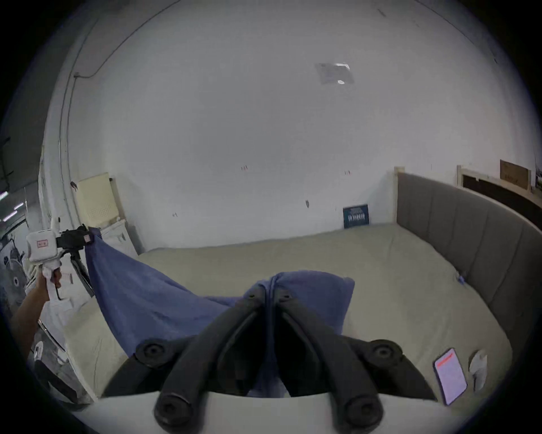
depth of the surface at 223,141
I'd say 87.9 centimetres.

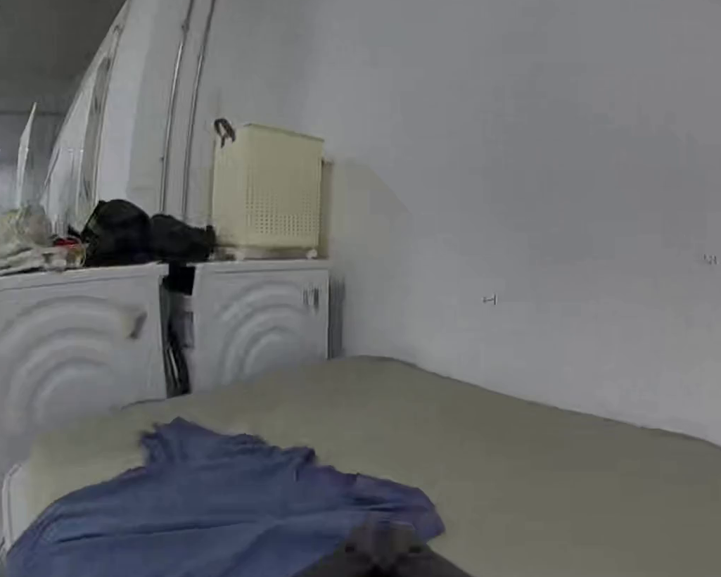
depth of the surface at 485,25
I'd say 116.1 centimetres.

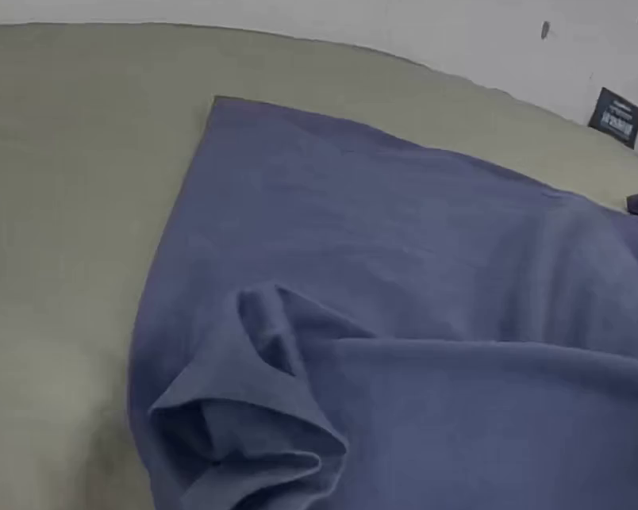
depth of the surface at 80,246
I'd say 18.3 centimetres.

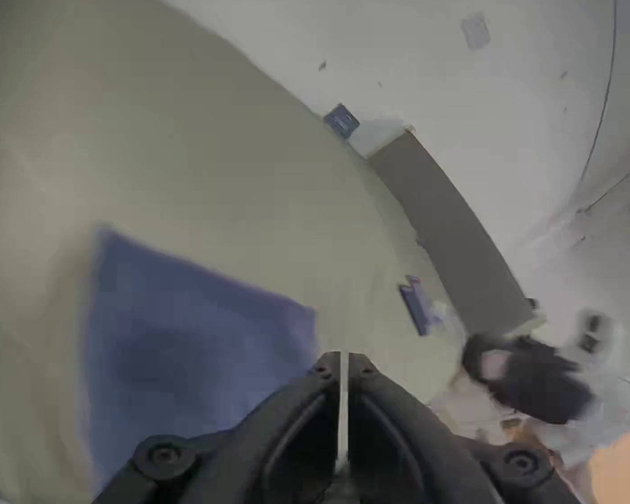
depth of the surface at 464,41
I'd say 85.8 centimetres.

